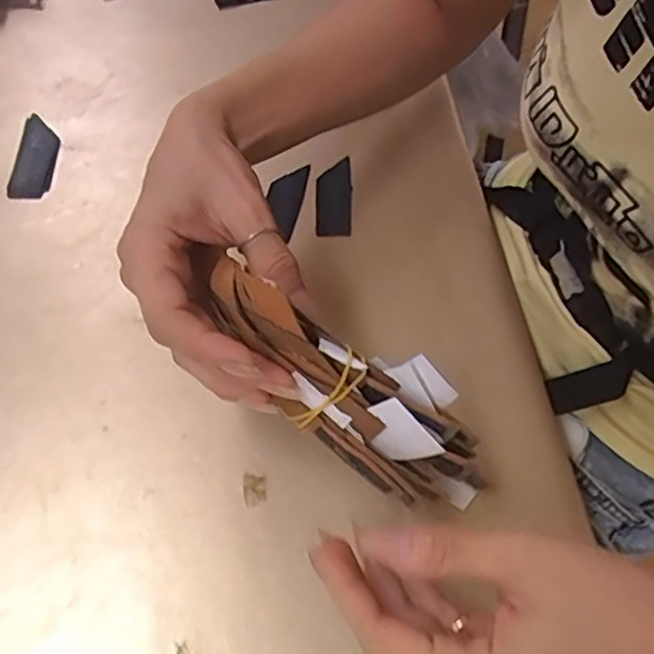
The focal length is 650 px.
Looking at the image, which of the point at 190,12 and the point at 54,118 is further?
the point at 190,12

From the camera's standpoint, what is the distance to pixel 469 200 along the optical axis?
0.434m

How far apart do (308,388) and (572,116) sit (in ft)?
0.534

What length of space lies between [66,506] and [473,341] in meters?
0.243

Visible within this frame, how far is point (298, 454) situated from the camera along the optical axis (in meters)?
0.348

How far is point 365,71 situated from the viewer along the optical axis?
1.239 ft

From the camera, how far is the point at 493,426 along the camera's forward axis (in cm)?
36.7

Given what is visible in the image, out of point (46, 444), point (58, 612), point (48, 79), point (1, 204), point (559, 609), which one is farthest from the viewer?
point (48, 79)

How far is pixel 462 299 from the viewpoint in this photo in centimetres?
40.4

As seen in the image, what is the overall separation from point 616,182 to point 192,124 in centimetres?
19.1

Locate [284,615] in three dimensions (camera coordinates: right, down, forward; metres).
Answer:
(-0.021, 0.139, 0.316)

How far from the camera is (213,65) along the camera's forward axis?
19.72 inches

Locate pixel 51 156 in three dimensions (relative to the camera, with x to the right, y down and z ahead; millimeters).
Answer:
(-187, -116, 444)

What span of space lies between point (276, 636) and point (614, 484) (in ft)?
0.816

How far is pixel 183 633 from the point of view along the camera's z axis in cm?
30.7

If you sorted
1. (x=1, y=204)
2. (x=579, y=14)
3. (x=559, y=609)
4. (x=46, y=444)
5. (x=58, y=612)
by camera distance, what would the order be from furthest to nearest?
(x=1, y=204)
(x=46, y=444)
(x=58, y=612)
(x=579, y=14)
(x=559, y=609)

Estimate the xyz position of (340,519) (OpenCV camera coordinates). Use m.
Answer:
(0.007, 0.098, 0.333)

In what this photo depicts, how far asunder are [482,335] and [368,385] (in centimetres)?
13.9

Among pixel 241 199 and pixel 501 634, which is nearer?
pixel 501 634

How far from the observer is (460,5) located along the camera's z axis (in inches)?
15.31

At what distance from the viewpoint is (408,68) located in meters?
0.397

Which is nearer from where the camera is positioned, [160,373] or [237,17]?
[160,373]

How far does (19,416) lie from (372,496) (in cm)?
19.5
